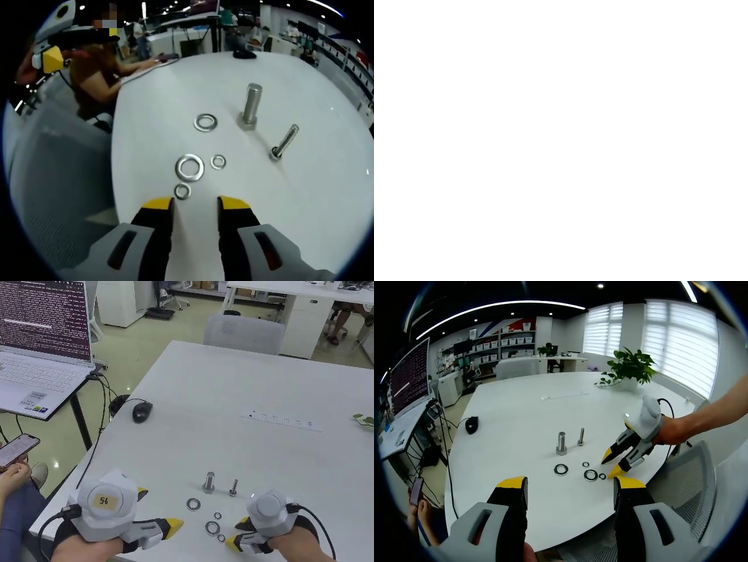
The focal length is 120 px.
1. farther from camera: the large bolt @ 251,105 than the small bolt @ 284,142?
yes
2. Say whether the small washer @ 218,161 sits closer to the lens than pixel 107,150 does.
yes
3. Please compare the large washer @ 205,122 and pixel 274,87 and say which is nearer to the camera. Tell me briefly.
Looks like the large washer @ 205,122.
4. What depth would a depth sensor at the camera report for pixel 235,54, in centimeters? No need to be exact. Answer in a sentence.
It's 35 centimeters away.
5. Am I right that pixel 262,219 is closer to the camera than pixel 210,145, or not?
yes
